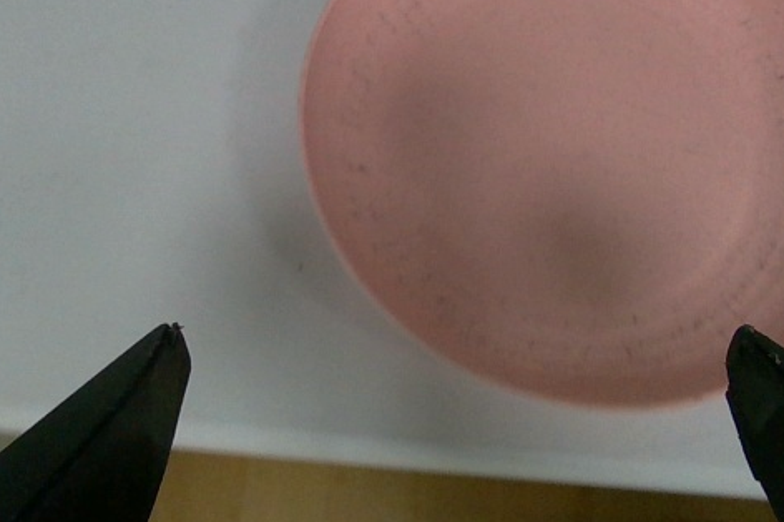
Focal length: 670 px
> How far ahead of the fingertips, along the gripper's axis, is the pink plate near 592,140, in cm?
17.6 centimeters
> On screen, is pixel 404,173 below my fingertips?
No
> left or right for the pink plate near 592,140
Right
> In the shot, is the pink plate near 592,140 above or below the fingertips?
Above
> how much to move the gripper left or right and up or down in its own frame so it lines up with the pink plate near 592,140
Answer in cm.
8.0 centimeters to the right, 5.3 centimeters down
